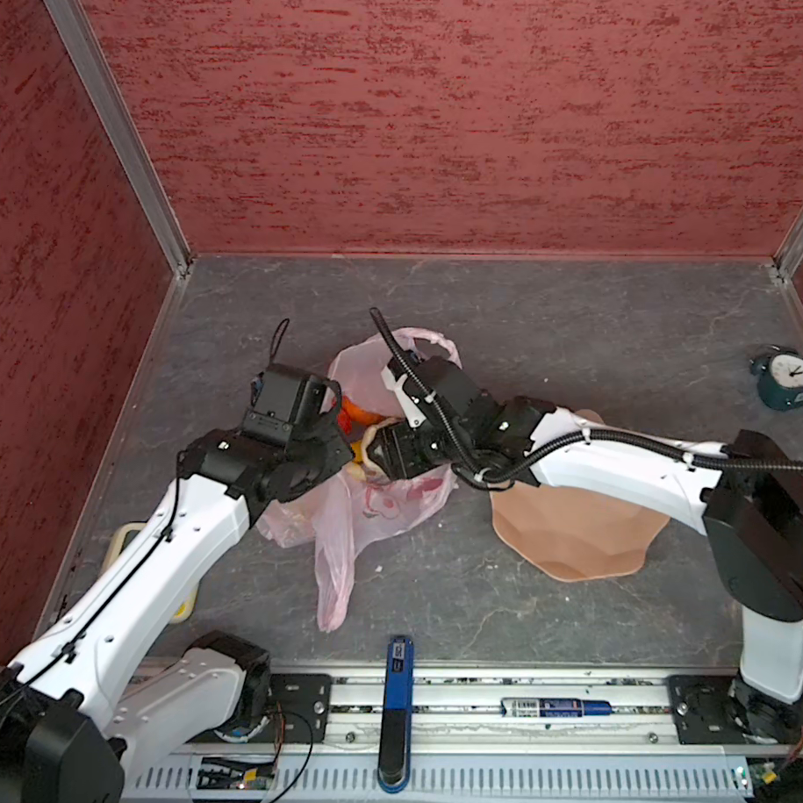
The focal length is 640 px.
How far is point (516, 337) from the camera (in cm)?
112.5
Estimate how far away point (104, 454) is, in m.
1.02
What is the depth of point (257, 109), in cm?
102.1
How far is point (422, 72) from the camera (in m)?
0.96
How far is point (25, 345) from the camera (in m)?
0.83
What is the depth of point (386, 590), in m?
0.85
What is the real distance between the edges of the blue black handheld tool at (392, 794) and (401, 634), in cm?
15.6
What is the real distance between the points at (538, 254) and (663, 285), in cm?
24.7
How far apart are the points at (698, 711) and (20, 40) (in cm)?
118.2
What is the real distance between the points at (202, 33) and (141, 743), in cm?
87.3
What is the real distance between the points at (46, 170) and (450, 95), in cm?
58.4
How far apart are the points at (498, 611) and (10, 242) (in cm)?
78.1
